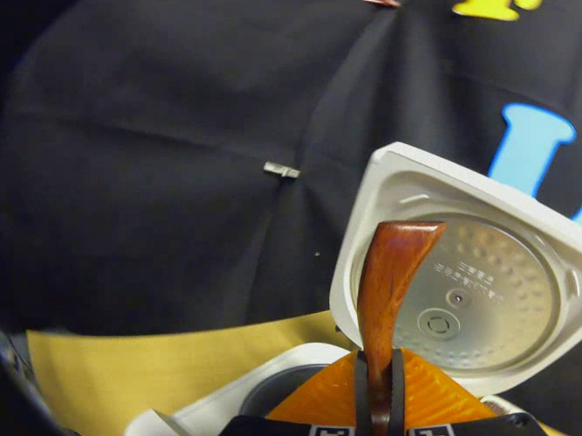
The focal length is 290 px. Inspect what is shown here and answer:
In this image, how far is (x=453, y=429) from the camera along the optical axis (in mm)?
48

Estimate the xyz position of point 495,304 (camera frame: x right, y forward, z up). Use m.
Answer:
(0.148, 0.157, -0.076)

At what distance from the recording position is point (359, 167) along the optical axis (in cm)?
67.8

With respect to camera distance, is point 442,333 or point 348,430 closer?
point 348,430

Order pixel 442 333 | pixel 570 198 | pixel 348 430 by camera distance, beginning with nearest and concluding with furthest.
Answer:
1. pixel 348 430
2. pixel 442 333
3. pixel 570 198

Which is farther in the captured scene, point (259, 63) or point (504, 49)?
point (259, 63)

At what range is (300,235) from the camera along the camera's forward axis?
82.1 cm

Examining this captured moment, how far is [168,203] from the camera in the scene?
2.615 ft

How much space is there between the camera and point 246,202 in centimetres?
92.8

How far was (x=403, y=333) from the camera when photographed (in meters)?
0.221

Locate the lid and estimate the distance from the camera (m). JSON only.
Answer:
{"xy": [508, 298], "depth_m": 0.149}

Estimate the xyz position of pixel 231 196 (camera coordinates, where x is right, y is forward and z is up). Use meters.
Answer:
(-0.196, 0.891, 0.077)

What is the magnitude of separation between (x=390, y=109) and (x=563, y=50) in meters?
0.496

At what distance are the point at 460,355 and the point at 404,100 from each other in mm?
623

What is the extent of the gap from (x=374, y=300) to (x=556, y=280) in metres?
0.139

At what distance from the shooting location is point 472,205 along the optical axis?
0.152 metres

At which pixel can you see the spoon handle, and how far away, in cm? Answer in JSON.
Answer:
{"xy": [385, 290], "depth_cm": 10.5}

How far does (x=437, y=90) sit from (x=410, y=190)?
528mm

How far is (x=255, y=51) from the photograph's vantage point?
67.9 cm
